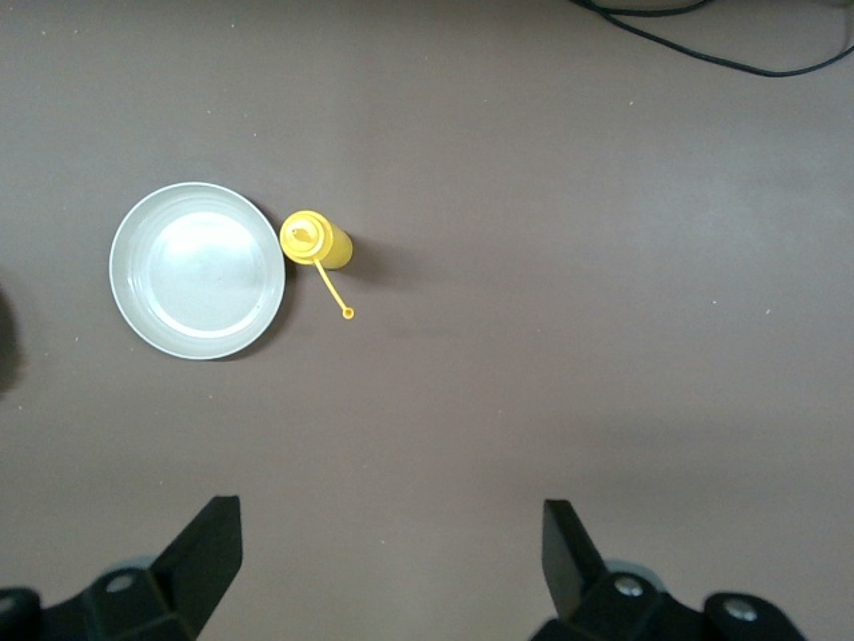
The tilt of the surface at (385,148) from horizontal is 0°.
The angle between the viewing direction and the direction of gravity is 4°.
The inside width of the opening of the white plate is 18.5 cm.
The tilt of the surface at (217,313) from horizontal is 2°.
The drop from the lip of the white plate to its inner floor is 1.8 cm.
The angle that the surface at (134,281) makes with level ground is 29°.
